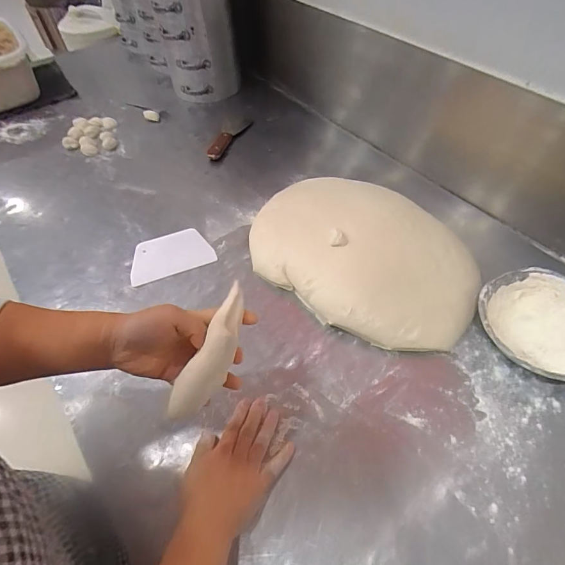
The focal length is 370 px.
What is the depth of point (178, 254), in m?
0.664
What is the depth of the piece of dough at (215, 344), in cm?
39.0
